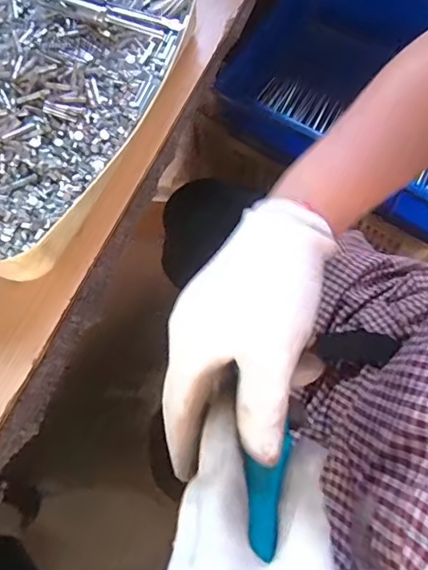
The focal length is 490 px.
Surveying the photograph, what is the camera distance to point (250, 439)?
25.7 cm

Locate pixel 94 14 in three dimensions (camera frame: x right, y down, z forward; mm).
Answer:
(-112, -249, 405)

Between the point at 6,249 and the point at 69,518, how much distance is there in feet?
2.076

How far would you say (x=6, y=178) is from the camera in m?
0.352

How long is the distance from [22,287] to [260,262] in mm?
211

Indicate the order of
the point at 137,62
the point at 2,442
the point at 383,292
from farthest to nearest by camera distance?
the point at 383,292 → the point at 137,62 → the point at 2,442

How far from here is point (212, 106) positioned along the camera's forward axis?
2.651 ft

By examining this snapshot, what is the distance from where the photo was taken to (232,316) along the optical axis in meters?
0.260

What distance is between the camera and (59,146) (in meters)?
0.366

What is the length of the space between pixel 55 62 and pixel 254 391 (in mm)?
317

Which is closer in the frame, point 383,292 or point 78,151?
point 78,151

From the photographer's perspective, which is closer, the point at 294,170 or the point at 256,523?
the point at 256,523

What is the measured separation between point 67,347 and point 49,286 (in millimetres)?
47

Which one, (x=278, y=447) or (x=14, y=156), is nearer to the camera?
(x=278, y=447)

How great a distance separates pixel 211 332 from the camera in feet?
0.869

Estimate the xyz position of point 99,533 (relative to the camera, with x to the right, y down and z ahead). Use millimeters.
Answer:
(-179, 367, 856)

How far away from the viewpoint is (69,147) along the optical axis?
1.207 ft

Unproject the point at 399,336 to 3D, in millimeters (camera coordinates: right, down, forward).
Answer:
(158, 39, 444)

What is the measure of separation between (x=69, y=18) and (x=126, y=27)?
0.188 feet

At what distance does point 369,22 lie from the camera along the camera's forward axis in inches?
29.40

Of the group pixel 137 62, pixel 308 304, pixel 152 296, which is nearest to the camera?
pixel 308 304

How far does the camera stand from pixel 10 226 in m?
0.338

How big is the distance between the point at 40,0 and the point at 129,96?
0.458 ft
